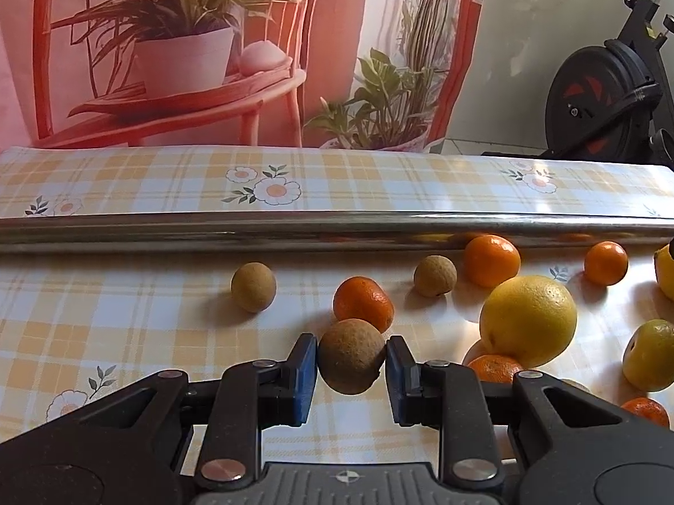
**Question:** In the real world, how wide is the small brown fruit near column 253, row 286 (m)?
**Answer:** 0.027 m

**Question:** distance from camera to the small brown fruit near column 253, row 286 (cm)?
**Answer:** 24.2 cm

